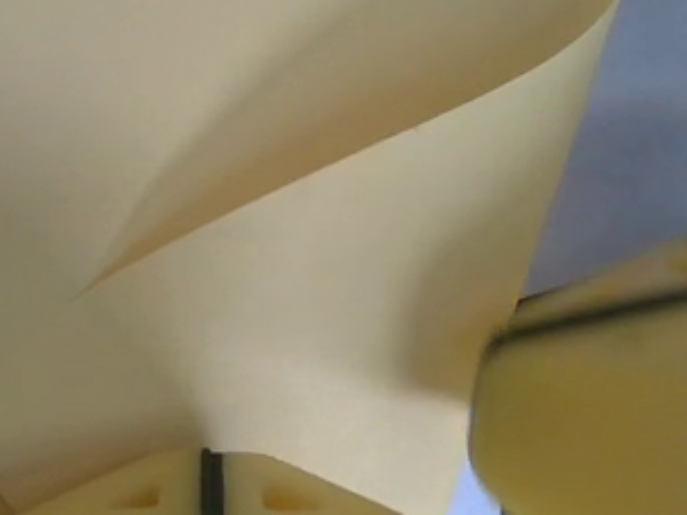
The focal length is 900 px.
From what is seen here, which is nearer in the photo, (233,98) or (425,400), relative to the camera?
(233,98)

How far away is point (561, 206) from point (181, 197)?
0.219 feet

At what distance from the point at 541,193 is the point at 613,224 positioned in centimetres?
2.0

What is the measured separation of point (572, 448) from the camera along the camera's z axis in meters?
0.091

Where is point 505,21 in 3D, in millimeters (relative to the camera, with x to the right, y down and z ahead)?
(22, -32, 124)

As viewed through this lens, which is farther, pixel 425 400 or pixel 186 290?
pixel 425 400

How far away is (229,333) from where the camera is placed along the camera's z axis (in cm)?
9.7

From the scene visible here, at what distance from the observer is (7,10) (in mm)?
76

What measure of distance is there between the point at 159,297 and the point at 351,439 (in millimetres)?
34

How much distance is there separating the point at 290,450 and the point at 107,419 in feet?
0.082

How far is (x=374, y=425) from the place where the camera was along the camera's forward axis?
0.114 m

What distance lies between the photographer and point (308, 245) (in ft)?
0.340

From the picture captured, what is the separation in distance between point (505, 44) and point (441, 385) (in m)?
0.047

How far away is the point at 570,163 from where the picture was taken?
0.454 feet

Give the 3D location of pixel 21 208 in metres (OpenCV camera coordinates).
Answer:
(-0.030, -0.004, 0.080)

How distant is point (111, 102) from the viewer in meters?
0.085

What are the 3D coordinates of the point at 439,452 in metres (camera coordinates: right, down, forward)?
(0.012, 0.025, 0.123)

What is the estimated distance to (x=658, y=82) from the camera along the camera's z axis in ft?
0.500

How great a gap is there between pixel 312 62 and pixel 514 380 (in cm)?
4.1

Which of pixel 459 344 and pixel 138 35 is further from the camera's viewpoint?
pixel 459 344

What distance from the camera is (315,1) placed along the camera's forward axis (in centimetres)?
10.1
